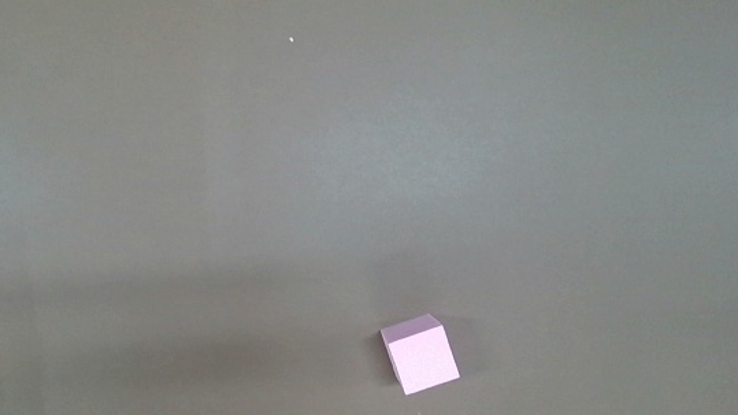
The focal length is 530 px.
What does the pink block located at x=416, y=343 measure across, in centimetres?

I'd say 6.1 cm.

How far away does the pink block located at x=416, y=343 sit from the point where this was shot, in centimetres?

I'd estimate 55.3 cm.

